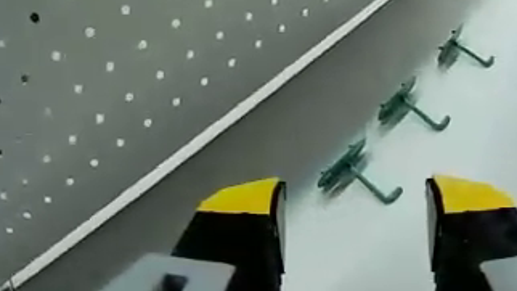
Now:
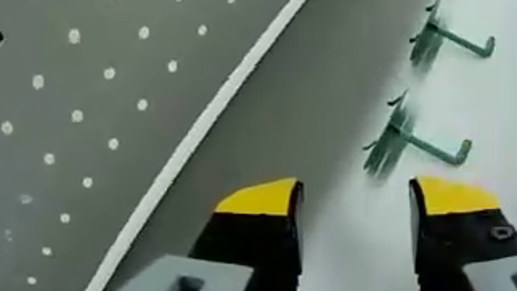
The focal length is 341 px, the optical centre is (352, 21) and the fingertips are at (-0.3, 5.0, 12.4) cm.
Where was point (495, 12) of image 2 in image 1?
[461, 97]
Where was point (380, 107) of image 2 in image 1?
[341, 147]
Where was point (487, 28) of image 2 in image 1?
[448, 109]
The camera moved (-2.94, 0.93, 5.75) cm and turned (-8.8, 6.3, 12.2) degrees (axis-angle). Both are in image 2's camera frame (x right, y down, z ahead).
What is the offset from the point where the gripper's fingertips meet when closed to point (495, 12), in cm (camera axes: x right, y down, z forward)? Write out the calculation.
In image 1: (461, 97)
Lens distortion: small
With the camera's turn undone = (461, 97) rotated by (8.8, -6.3, -12.2) degrees = (427, 23)
Parallax in x = 427 − 495 = -68 px
Pixels from centre = 427 − 352 = 75 px
Depth = (focal length × move right − pixels from centre × move ahead) / parallax = (341 × (-2.94) − 75 × 5.75) / (-68) = (-1002.54 − 431.25) / (-68) = -1433.79 / (-68) = 21.1 cm
Right of the camera ≈ 9.4 cm
Down from the camera ≈ -0.6 cm
Offset = (right, down, depth) − fingertips = (9.4, -0.6, 21.1) − (-0.3, 5.0, 12.4) = (9.7, -5.6, 8.7) cm
Is that point where the fingertips would close? no
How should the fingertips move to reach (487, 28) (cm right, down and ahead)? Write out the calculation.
In image 1: (448, 109)
Lens distortion: small
With the camera's turn undone = (448, 109) rotated by (8.8, -6.3, -12.2) degrees = (417, 37)
Parallax in x = 417 − 487 = -70 px
Pixels from centre = 417 − 352 = 65 px
Depth = (focal length × move right − pixels from centre × move ahead) / parallax = (341 × (-2.94) − 65 × 5.75) / (-70) = (-1002.54 − 373.75) / (-70) = -1376.29 / (-70) = 19.7 cm
Right of the camera ≈ 8.2 cm
Down from the camera ≈ 0.4 cm
Offset = (right, down, depth) − fingertips = (8.2, 0.4, 19.7) − (-0.3, 5.0, 12.4) = (8.5, -4.6, 7.3) cm
Is that point where the fingertips would close? no
